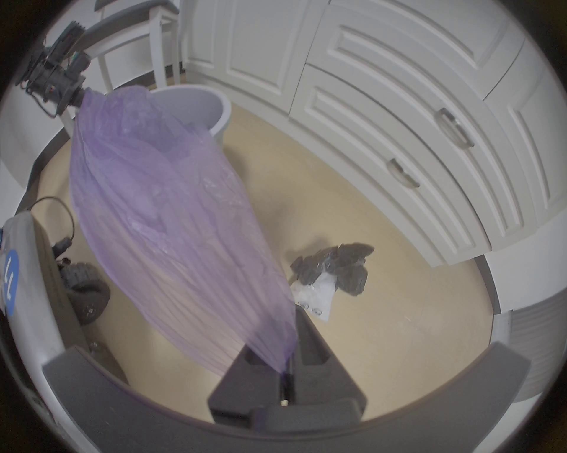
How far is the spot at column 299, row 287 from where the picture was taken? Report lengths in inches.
10.9 inches
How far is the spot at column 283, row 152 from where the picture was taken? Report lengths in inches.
18.9 inches
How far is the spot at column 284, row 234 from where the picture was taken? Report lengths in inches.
14.3 inches
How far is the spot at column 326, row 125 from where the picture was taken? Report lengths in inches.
15.6 inches
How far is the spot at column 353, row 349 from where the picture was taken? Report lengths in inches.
11.3 inches
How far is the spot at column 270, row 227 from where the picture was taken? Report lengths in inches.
14.2 inches
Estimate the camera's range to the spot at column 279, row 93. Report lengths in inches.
16.0 inches
